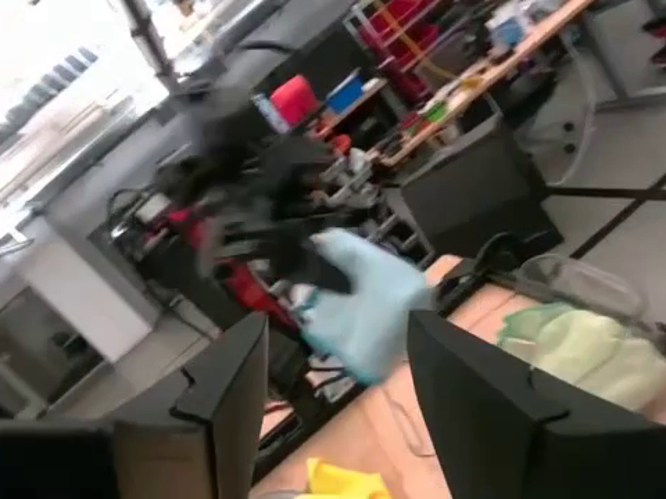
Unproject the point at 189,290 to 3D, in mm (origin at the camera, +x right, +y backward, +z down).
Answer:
(-220, -669, 63)

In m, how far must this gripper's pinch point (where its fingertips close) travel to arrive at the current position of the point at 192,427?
0.059

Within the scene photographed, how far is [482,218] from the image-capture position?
210.1 centimetres

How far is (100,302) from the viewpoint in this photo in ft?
17.115

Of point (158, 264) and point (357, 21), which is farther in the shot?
point (357, 21)

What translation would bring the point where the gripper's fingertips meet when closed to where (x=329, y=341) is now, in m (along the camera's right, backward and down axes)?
(-0.004, -0.260, 0.057)

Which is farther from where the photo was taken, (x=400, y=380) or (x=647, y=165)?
(x=647, y=165)

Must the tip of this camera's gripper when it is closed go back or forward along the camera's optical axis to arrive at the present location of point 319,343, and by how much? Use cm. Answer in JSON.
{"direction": "forward", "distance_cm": 26.7}

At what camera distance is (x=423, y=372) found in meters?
0.095

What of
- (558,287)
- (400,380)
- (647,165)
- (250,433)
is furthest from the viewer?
(647,165)

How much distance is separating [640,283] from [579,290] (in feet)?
4.650

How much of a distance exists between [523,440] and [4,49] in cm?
403.8

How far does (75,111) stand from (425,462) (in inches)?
177.87

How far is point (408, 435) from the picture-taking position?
1.993 feet

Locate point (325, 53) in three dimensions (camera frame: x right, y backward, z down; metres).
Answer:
(-0.090, -4.743, -2.071)

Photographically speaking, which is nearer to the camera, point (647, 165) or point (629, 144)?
point (647, 165)

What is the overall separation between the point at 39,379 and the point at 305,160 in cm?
588.2

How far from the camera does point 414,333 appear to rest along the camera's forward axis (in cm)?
10.2

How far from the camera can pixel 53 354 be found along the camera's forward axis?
4.961m

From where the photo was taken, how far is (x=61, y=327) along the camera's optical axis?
4.991 meters

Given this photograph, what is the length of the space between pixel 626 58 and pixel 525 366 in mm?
3760

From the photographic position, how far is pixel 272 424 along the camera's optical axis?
0.822 metres

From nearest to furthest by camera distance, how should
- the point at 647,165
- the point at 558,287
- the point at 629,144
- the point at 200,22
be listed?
the point at 558,287 → the point at 647,165 → the point at 629,144 → the point at 200,22

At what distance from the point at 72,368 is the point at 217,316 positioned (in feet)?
17.763

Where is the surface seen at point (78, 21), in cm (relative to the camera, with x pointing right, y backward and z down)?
(-197.4, -329.7, -177.2)

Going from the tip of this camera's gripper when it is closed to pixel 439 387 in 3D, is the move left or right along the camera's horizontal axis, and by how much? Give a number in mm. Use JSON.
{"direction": "right", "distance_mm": 20}

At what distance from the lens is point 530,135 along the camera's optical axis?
10.846ft
